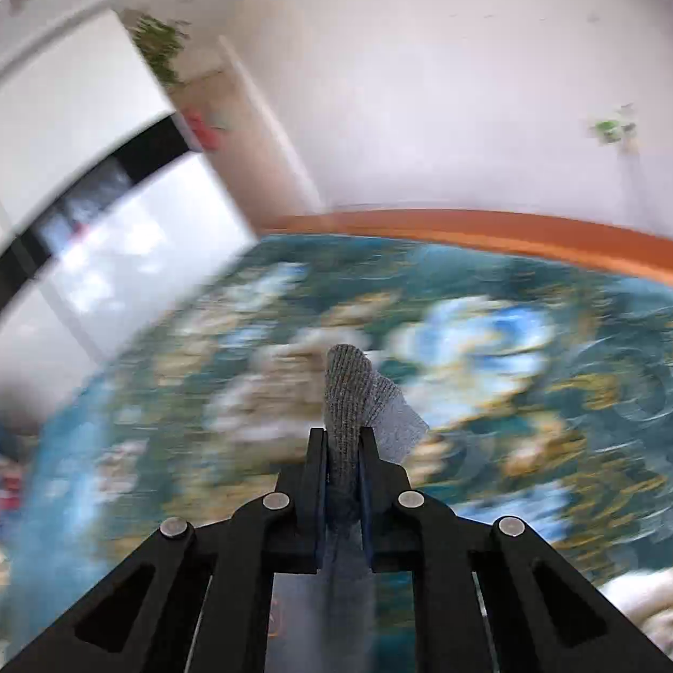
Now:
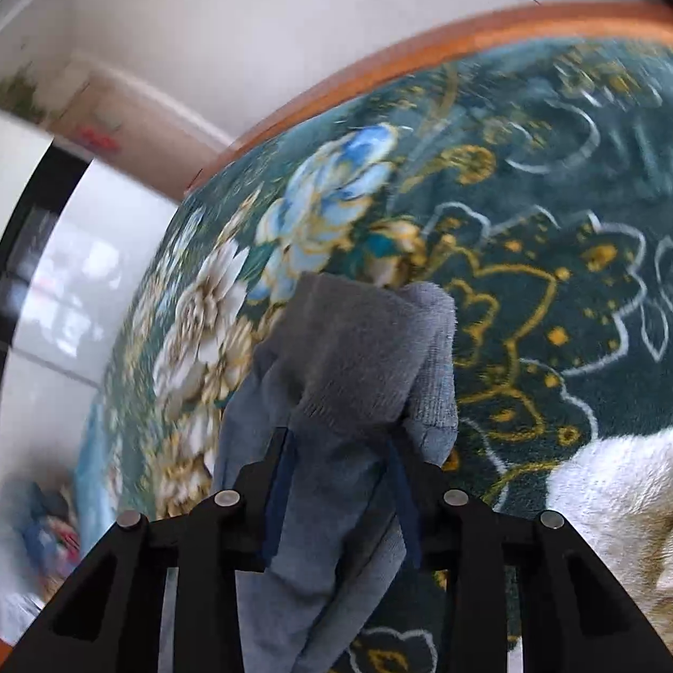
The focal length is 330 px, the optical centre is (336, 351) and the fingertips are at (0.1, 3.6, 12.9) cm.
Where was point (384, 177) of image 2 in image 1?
[540, 368]
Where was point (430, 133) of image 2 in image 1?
[576, 347]
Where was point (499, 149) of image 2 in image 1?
[620, 389]
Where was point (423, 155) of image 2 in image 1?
[570, 366]
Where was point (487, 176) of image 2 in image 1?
[608, 406]
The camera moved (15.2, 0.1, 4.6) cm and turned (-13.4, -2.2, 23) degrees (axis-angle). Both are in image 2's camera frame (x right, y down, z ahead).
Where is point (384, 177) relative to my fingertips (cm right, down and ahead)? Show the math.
Same point in image 1: (540, 368)
Lens distortion: too large to triangulate
Estimated depth ≈ 21.7 cm
Right of the camera ≈ 3.6 cm
Down from the camera ≈ -12.8 cm
Offset = (right, down, depth) − fingertips = (3.6, -12.8, 21.7) − (0.1, 3.6, 12.9) = (3.5, -16.4, 8.8) cm
Would the fingertips close on that exact spot? no
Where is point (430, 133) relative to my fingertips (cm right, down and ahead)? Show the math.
Same point in image 1: (576, 347)
Lens distortion: too large to triangulate
Estimated depth ≈ 19.8 cm
Right of the camera ≈ 7.0 cm
Down from the camera ≈ -16.2 cm
Offset = (right, down, depth) − fingertips = (7.0, -16.2, 19.8) − (0.1, 3.6, 12.9) = (6.9, -19.8, 6.9) cm
Would the fingertips close on that exact spot? no
